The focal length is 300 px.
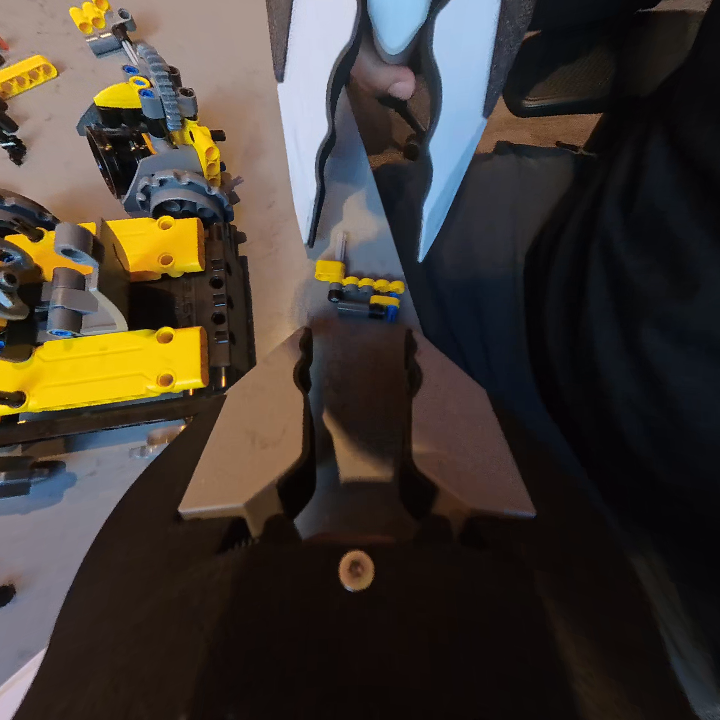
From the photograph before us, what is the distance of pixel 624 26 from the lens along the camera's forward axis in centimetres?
27.9

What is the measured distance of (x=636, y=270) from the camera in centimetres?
17.4

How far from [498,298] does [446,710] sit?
277 mm

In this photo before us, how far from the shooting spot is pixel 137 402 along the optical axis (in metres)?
0.122

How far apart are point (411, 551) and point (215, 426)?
5.8 cm

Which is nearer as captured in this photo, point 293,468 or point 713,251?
point 293,468

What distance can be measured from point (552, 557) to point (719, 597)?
0.305 meters

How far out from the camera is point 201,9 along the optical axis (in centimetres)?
20.6

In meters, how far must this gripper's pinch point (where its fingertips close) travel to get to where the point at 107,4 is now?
0.245

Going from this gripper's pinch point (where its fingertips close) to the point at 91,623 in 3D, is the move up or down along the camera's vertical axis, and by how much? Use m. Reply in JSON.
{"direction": "down", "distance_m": 0.056}

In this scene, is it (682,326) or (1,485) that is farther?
(682,326)

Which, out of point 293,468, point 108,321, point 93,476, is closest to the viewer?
point 293,468

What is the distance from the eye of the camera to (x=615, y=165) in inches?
7.94

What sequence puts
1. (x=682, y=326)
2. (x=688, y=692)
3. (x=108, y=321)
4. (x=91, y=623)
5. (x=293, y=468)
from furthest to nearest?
(x=688, y=692)
(x=682, y=326)
(x=108, y=321)
(x=293, y=468)
(x=91, y=623)

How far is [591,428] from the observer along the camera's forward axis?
8.65 inches

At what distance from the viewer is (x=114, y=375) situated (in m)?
0.107

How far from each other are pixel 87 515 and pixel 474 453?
0.162m

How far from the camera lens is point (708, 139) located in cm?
15.0

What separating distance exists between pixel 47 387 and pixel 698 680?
0.414m

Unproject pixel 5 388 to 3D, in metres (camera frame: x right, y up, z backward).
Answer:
(-0.122, -0.010, -0.104)

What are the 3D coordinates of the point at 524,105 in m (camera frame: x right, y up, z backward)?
(0.144, 0.223, -0.265)

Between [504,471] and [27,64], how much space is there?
1.056 ft

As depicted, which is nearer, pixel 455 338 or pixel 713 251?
pixel 713 251

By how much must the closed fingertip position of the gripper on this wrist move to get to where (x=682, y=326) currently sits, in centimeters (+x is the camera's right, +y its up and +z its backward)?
(16.9, 0.2, -0.6)

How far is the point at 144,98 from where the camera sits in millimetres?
129

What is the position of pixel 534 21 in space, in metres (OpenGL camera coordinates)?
(0.144, 0.280, -0.250)

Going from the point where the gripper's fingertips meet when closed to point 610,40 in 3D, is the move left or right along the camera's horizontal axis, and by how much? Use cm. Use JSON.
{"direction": "right", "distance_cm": 23.1}
